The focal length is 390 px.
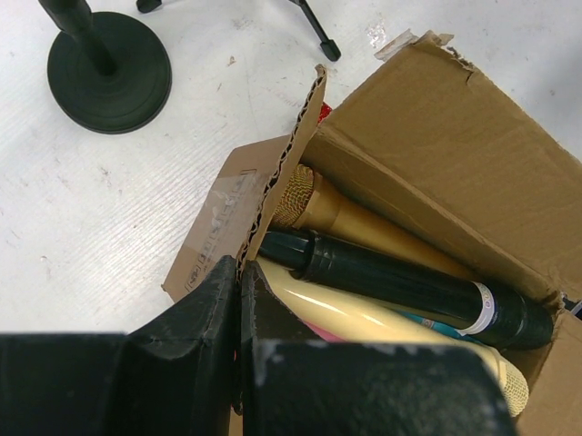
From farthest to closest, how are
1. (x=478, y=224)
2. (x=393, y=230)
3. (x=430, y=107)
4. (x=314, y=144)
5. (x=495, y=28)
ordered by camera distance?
(x=495, y=28), (x=393, y=230), (x=478, y=224), (x=314, y=144), (x=430, y=107)

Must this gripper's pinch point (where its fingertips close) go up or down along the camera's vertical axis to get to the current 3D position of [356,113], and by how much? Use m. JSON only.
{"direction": "up", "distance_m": 0.069}

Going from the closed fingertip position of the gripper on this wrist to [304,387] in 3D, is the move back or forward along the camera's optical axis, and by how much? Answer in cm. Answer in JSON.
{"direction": "back", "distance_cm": 11.7}

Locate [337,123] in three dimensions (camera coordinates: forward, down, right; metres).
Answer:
(0.198, -0.047, 0.023)

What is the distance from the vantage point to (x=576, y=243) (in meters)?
0.249

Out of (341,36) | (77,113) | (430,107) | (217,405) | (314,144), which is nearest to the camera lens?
(217,405)

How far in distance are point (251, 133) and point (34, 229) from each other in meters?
0.223

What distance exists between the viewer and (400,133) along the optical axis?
0.197 m

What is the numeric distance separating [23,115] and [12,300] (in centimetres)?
17.0

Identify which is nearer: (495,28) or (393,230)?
(393,230)

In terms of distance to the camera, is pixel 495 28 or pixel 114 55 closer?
pixel 114 55

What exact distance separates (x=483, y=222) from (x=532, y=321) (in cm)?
9.9

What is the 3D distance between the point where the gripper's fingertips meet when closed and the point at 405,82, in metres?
0.105

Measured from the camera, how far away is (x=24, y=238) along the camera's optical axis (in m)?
0.338

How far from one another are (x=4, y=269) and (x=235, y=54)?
297 mm

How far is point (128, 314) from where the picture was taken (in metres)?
0.359

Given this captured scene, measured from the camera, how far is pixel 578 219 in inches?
9.14

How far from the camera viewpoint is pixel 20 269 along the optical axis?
338mm

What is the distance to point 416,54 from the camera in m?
0.162

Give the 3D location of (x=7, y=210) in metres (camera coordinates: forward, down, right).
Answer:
(0.335, -0.007, -0.259)

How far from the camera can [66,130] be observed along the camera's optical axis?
13.62 inches

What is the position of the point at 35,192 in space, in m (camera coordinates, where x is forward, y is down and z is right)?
(0.340, -0.024, -0.236)

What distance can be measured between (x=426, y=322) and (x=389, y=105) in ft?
0.520

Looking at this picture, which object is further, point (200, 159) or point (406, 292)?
point (200, 159)

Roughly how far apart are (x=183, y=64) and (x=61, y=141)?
0.135 metres

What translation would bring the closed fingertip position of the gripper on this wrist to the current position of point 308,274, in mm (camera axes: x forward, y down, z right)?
(87, 15, 29)

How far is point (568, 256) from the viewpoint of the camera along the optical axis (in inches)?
10.20
